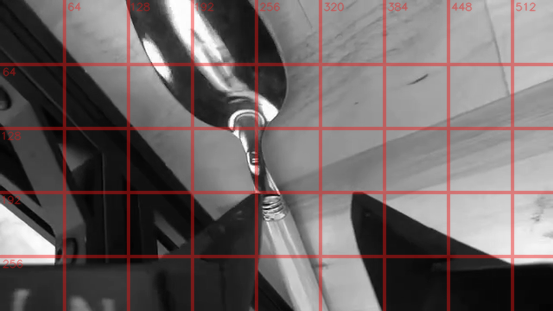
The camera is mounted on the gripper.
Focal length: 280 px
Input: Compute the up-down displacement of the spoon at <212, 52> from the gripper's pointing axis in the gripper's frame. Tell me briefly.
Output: Looks like 57 mm up.
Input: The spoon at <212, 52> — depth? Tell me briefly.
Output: 86 mm, roughly.
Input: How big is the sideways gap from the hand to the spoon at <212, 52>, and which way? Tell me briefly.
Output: 31 mm left, approximately.
